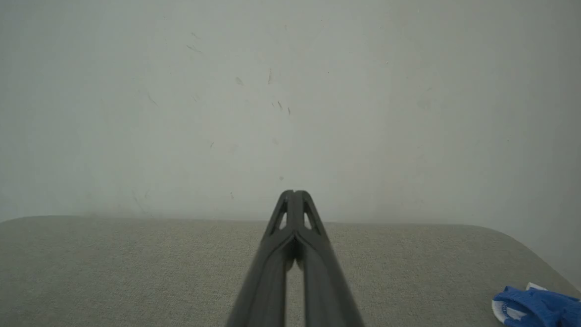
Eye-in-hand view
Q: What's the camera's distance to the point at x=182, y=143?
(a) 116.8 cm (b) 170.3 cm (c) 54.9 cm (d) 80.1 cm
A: (c)
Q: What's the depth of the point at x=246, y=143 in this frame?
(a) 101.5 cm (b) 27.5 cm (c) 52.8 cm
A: (c)
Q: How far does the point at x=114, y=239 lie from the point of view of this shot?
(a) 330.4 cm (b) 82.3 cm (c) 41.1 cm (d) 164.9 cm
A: (c)
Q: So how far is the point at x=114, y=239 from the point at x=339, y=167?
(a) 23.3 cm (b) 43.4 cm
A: (b)
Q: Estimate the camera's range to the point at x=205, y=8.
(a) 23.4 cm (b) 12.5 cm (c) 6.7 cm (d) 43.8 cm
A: (d)
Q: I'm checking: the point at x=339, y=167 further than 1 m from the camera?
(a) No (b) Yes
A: (a)
